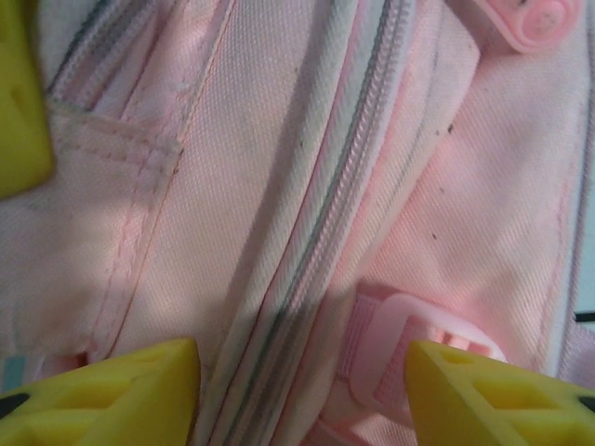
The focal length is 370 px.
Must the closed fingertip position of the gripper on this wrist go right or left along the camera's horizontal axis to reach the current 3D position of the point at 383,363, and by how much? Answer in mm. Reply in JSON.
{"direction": "right", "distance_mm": 22}

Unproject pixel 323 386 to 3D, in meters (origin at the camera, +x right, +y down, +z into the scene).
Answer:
(0.008, 0.045, 0.102)

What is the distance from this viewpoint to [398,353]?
0.307 ft

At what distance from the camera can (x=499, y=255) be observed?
0.10 metres

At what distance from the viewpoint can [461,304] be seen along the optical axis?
0.336ft

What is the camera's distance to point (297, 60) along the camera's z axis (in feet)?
0.29

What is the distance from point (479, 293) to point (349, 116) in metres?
0.06

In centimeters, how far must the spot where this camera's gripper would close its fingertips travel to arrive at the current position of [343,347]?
1.4

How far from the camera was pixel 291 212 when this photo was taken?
9.1 cm

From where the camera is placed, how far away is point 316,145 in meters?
0.09

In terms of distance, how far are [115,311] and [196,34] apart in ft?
0.24

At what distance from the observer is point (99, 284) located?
0.314 feet

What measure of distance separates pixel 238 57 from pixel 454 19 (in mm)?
56

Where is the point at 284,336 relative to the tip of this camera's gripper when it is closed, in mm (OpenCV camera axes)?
(-4, -5, 1)

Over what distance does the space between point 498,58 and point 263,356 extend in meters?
0.10

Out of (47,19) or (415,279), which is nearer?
(47,19)

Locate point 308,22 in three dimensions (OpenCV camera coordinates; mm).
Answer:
(3, -48, 86)

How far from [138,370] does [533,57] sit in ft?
0.41

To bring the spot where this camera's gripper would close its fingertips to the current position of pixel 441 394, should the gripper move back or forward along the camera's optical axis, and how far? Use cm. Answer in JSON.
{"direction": "back", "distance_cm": 2.1}

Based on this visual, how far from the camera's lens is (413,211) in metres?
0.10

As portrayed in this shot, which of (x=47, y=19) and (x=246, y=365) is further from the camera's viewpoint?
(x=246, y=365)

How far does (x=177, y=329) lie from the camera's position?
0.10 metres

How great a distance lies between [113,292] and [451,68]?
107 millimetres

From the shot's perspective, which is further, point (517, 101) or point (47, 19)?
point (517, 101)

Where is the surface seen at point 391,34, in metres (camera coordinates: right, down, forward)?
(0.022, -0.044, 0.085)
